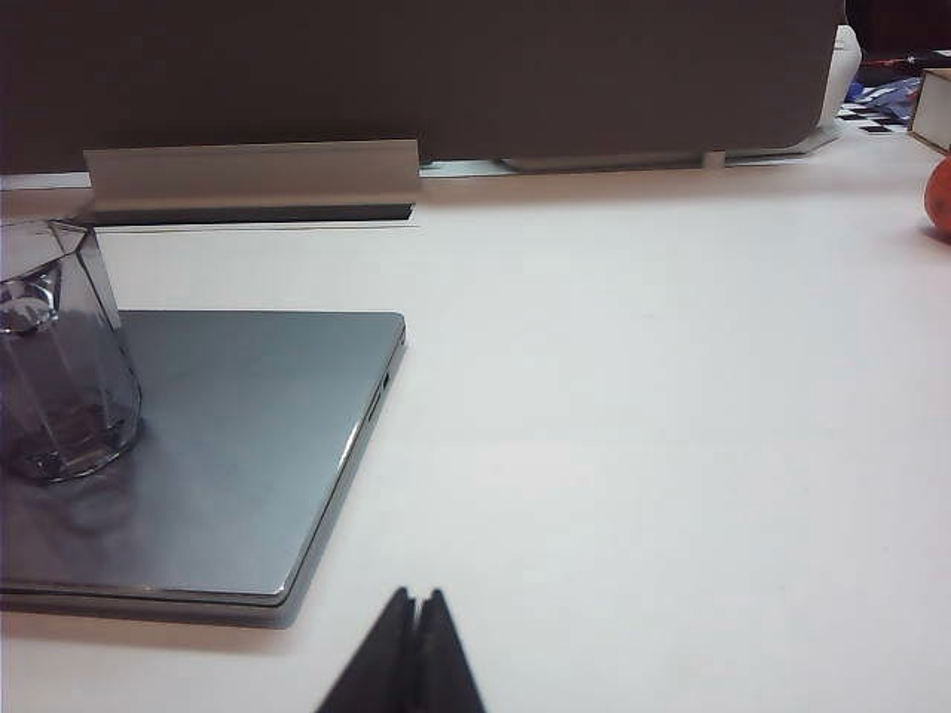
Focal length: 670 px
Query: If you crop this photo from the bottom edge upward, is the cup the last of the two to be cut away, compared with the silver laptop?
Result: yes
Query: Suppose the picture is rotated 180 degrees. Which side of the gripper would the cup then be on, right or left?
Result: right
